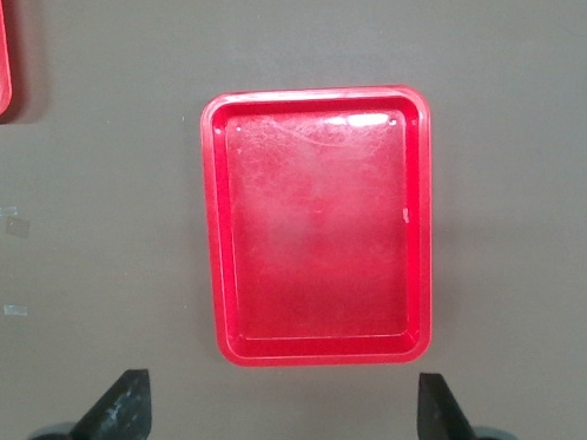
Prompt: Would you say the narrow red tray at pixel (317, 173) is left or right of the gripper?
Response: right

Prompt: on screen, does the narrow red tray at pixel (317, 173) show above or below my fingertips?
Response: above

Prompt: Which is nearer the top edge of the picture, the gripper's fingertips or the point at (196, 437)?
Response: the gripper's fingertips

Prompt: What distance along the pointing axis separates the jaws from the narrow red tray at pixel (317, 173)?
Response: 408mm

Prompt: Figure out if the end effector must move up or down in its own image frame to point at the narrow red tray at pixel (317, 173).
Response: up

